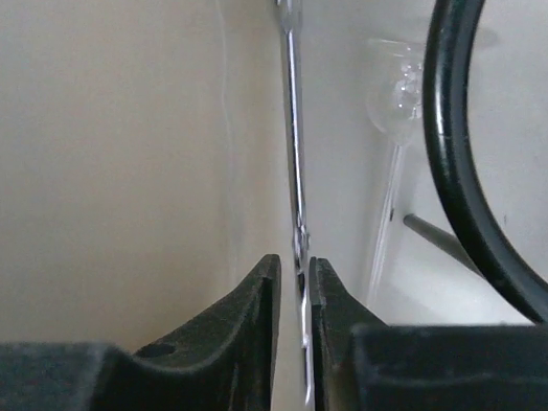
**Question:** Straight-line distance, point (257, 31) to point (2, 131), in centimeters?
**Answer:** 11.2 cm.

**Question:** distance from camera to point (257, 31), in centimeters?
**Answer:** 16.6 cm.

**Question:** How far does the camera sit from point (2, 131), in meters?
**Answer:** 0.073 m.

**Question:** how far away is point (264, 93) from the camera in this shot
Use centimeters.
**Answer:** 17.3 cm.

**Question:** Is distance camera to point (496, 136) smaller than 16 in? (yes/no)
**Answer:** Yes.

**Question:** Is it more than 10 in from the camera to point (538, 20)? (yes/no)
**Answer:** No.

